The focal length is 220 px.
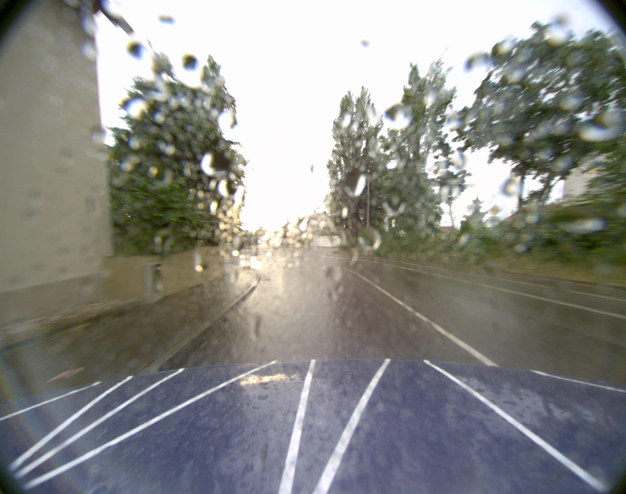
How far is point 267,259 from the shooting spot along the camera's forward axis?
27.9 metres

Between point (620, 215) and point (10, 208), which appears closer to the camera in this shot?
point (10, 208)

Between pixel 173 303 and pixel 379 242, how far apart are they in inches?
793

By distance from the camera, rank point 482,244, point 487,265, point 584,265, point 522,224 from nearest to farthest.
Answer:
1. point 584,265
2. point 522,224
3. point 487,265
4. point 482,244

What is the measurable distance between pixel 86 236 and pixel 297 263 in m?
15.9

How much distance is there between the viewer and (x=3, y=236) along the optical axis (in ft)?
12.9

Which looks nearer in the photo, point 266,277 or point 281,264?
point 266,277

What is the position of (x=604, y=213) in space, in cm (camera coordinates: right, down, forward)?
(999, -125, 757)

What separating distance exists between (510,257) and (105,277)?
15.7m

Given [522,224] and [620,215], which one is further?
[522,224]

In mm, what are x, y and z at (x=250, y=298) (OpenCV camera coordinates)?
(-2186, 1673, 7578)

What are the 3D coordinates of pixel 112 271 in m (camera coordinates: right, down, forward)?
(-5.29, 0.59, 5.77)

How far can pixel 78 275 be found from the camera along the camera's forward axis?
5.22 m

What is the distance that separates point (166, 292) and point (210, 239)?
3.76m

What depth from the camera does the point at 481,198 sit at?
45075mm

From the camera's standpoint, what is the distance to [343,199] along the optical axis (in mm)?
32529

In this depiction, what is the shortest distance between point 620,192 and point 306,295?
11.2 meters

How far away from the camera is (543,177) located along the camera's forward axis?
17000mm

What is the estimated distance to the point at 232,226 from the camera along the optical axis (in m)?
10.9

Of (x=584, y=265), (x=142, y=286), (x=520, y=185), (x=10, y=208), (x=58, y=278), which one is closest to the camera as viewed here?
(x=10, y=208)

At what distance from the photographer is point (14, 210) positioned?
13.4 feet

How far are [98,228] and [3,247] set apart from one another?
189 cm

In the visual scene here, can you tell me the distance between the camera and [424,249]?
16885mm
